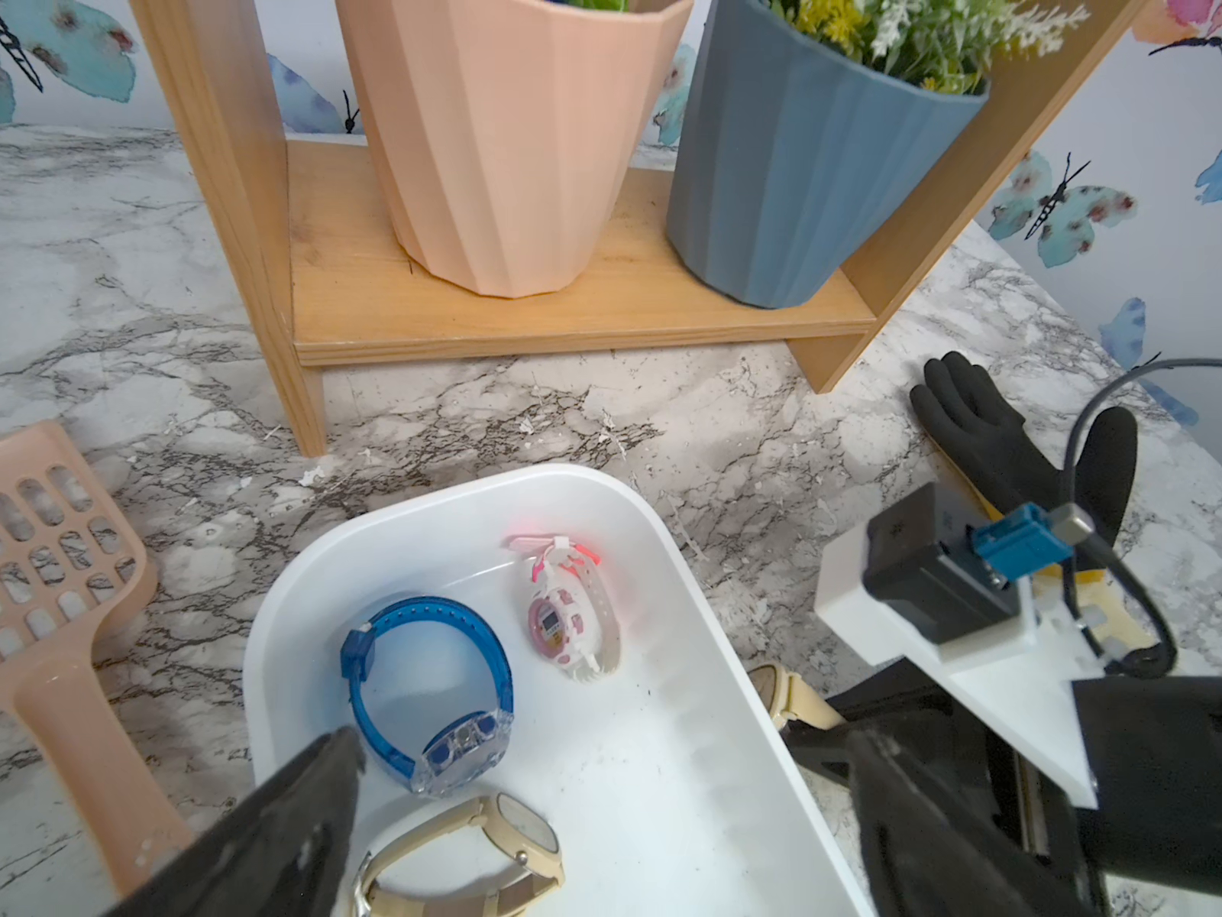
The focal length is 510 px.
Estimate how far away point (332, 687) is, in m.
0.219
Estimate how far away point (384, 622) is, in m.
0.224
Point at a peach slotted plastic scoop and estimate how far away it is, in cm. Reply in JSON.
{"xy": [4, 558], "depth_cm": 21.8}
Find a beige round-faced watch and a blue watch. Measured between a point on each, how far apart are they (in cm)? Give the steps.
Beige round-faced watch: at (513, 826), depth ~ 19.1 cm
Blue watch: at (463, 753), depth ~ 19.2 cm
Difference in the image plane ~ 3.2 cm
Depth difference = 19.2 - 19.1 = 0.1 cm
Distance = sqrt(difference in the image plane**2 + depth difference**2) = sqrt(3.2**2 + 0.1**2) = 3.2 cm
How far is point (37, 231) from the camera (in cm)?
30.8
